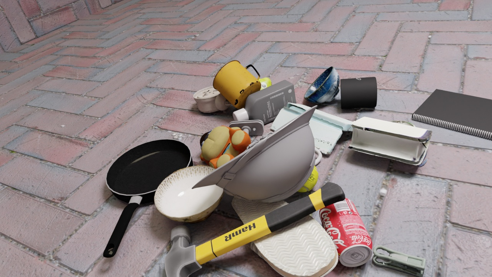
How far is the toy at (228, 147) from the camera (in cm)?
80.5
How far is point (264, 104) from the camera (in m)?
0.922
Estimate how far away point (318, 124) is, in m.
0.836
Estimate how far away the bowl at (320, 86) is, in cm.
97.1
